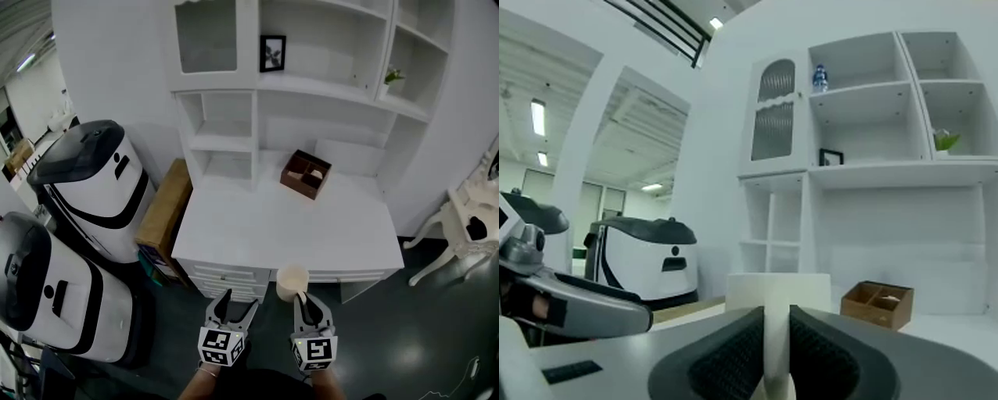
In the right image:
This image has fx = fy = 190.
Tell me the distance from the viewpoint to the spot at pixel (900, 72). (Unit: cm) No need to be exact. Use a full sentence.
The camera sees the spot at pixel (900, 72) at a depth of 57 cm.
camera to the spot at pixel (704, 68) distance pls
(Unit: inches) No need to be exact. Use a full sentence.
Along the camera's viewing axis, the spot at pixel (704, 68) is 80 in out.
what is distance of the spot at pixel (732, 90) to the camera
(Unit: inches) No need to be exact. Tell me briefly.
The spot at pixel (732, 90) sits 61 in from the camera.
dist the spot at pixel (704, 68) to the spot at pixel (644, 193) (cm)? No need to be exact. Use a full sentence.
A string stretched from the spot at pixel (704, 68) to the spot at pixel (644, 193) would measure 521 cm.
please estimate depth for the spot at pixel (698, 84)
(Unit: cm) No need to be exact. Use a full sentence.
Along the camera's viewing axis, the spot at pixel (698, 84) is 199 cm out.
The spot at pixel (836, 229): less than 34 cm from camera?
No.
